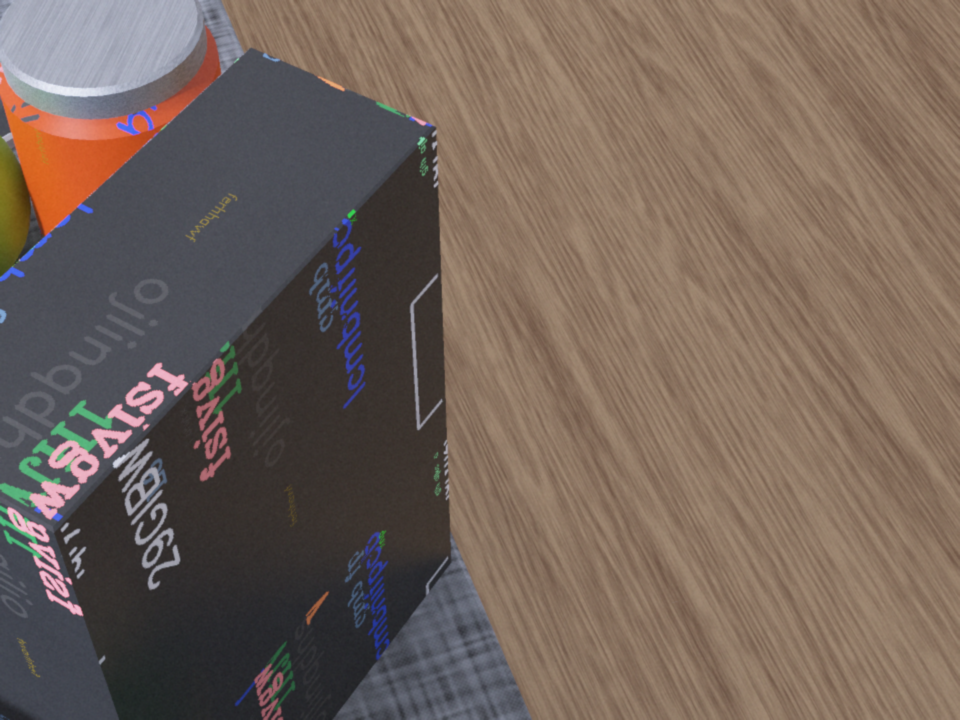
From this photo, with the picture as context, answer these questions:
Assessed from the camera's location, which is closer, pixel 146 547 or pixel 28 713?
pixel 146 547

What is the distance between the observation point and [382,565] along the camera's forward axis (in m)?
0.561

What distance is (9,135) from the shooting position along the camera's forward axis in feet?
2.477

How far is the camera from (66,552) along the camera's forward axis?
0.384 m

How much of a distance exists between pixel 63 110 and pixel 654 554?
3.180 feet

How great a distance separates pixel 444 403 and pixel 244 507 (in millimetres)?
110

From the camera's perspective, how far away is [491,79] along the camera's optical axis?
190.5cm

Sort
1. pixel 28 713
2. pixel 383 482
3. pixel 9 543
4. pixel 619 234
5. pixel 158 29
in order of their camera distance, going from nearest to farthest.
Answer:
pixel 9 543 → pixel 28 713 → pixel 383 482 → pixel 158 29 → pixel 619 234

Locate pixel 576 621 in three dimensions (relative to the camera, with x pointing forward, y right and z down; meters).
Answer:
(1.463, 0.082, 0.222)

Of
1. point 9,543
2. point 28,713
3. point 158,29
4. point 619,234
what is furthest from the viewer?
point 619,234

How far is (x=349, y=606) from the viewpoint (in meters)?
0.550

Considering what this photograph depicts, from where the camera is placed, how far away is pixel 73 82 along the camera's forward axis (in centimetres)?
61.7

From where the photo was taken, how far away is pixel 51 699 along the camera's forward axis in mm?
463

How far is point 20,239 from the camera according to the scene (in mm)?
683

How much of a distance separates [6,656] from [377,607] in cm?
14.7

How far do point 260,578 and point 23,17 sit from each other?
10.59 inches

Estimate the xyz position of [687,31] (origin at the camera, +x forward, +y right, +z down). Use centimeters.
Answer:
(195.5, 23.5, -37.2)

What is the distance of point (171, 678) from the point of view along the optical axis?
0.458 m

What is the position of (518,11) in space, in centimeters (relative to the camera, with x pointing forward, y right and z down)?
(197.9, 4.4, -39.9)

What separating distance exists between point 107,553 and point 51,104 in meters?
0.269

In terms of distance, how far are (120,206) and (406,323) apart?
95mm

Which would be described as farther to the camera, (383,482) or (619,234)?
(619,234)

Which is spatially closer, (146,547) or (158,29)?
(146,547)
